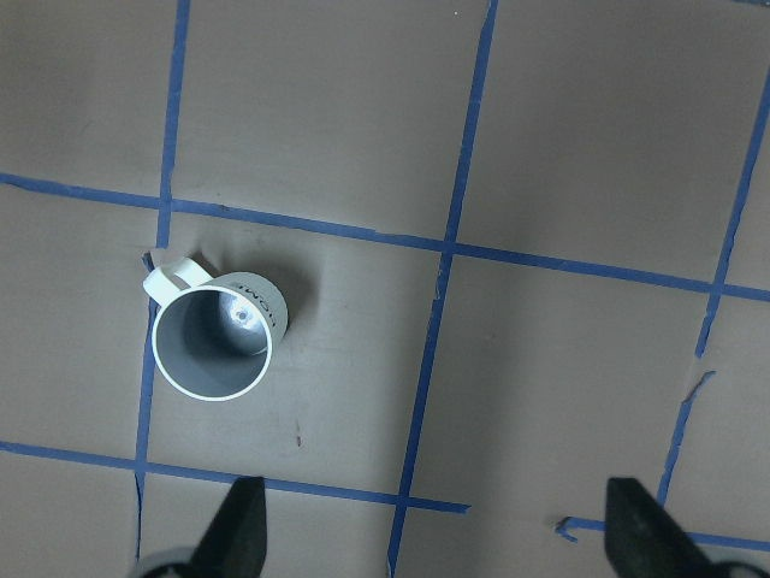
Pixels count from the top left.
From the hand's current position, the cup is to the left.
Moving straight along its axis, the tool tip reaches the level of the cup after 13 inches.
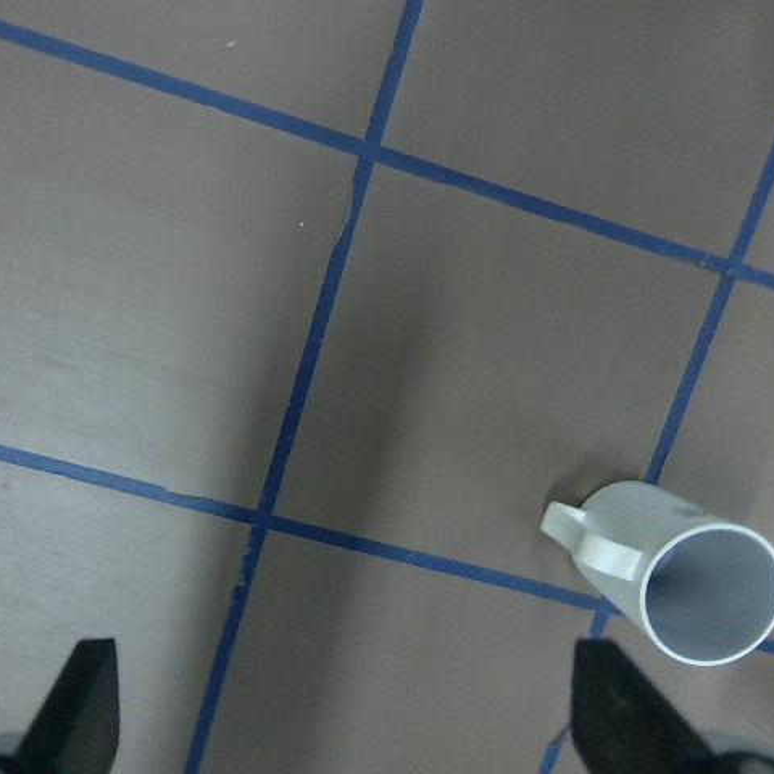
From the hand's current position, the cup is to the right.
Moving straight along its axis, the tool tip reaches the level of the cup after 12 inches.
